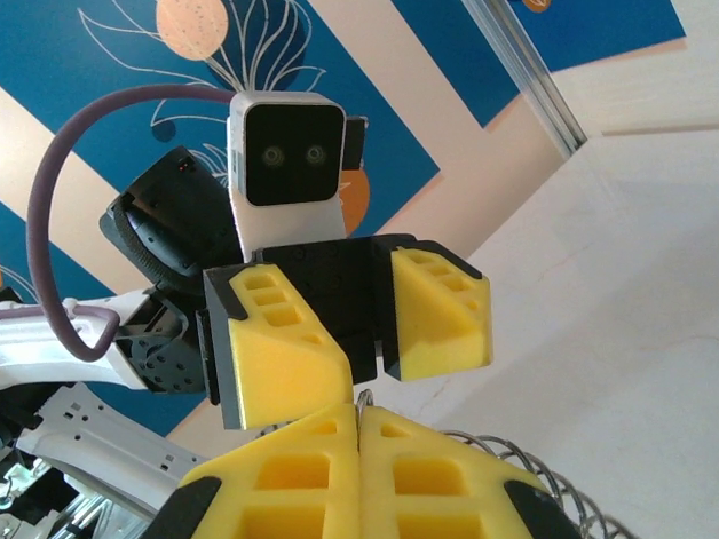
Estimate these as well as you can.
If you measured straight from the spot at pixel (690, 103) to the spot at pixel (393, 76) with a ruler, what would you get? Roughly is fine. The 3D distance between the spot at pixel (690, 103) and the spot at pixel (393, 76) comes to 43 cm.
The spot at pixel (393, 76): more than 200 cm from the lens or not? nope
Which is the more distant of the spot at pixel (690, 103) and the spot at pixel (456, 429)? Comparing the spot at pixel (456, 429) and the spot at pixel (690, 103), the more distant object is the spot at pixel (690, 103).
Give me the depth of the spot at pixel (393, 45). Roughly is fine. The distance between the lens and the spot at pixel (393, 45) is 74 cm.
